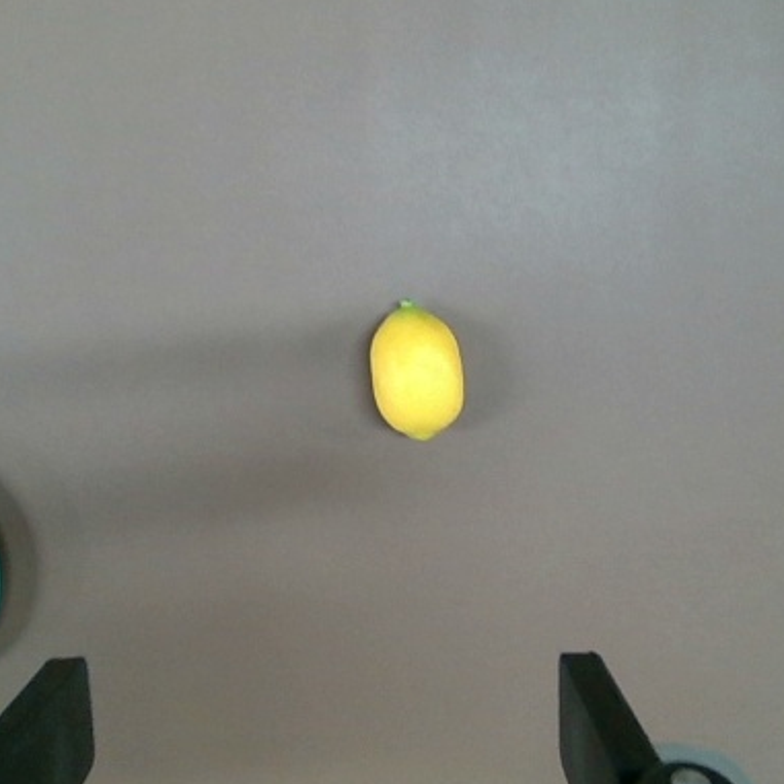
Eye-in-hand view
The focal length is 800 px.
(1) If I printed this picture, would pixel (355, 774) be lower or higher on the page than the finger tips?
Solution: In the picture, pixel (355, 774) appears lower than the finger tips.
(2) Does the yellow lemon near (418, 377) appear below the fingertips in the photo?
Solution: No.
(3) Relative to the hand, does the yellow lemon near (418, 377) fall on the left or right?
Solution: Should be right.
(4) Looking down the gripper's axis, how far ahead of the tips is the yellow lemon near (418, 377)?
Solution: 34.3 centimetres along the approach axis.
